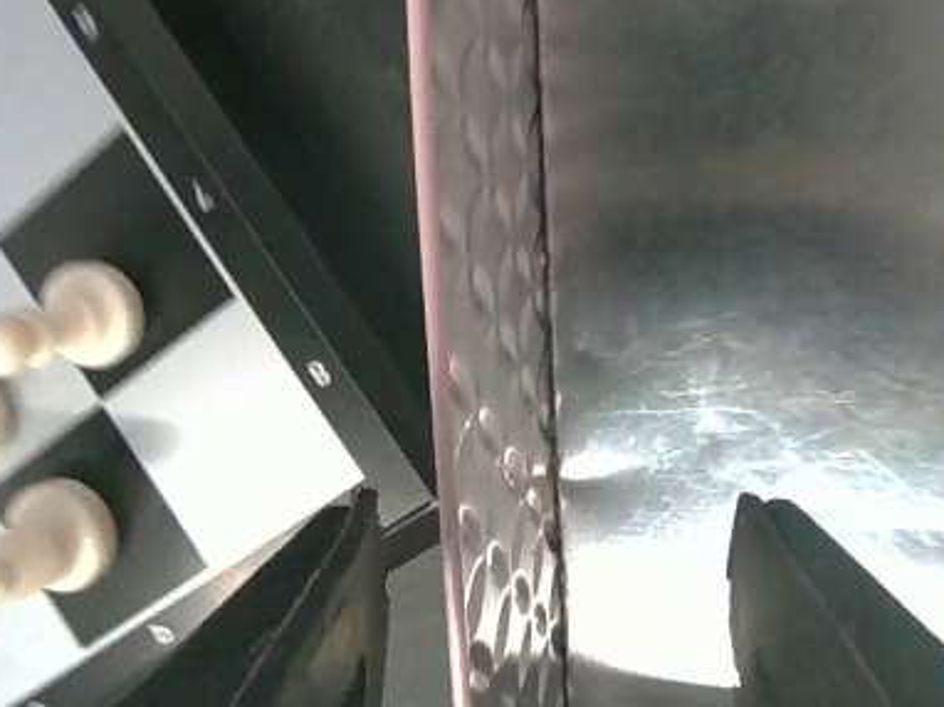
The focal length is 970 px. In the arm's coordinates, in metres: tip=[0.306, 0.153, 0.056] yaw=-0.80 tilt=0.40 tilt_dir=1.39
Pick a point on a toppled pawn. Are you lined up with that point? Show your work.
Toppled pawn: pixel (85, 322)
Where the gripper would land: (635, 397)
Error right in the picture ≈ -0.077 m
Error up in the picture ≈ 0.013 m
Picture right, in the arm's axes = (cos(yaw), sin(yaw)) = (cos(-0.80), sin(-0.80)) = (0.697, -0.717)
Picture up, in the arm's axes = (-sin(yaw), cos(yaw)) = (0.717, 0.697)
Move = error right * picture right + error up * picture up = -0.077 * (0.697, -0.717) + 0.013 * (0.717, 0.697) = (-0.044, 0.064) m
Goal = tip + move = (0.306, 0.153) + (-0.044, 0.064) = (0.262, 0.217) m
Distance to move = sqrt((-0.044)^2 + 0.064^2) = 0.078 m
Lined up (within 0.02 m)? 0.078 >= 0.02, so no
